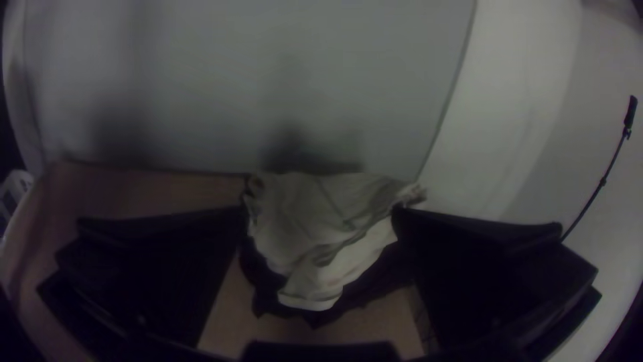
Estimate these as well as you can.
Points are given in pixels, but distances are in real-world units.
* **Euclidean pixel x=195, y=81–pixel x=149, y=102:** 18 cm.
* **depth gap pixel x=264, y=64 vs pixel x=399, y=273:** 23 cm.
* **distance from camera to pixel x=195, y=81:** 54 cm.
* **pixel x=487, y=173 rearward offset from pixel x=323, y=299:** 67 cm.
